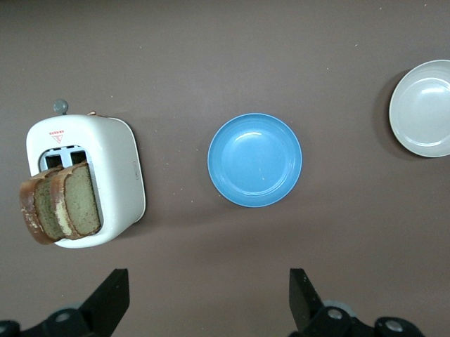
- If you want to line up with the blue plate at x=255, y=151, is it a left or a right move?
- Right, I think.
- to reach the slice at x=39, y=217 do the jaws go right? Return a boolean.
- False
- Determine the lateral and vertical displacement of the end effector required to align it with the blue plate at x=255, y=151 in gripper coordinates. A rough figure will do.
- You'd move 3 in to the right and 3 in up.
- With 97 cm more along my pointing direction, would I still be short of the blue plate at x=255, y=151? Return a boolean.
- False
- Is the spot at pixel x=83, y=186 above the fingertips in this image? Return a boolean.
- True.
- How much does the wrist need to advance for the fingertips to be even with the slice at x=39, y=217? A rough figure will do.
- Still 8 in.
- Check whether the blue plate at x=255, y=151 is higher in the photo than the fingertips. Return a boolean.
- True.
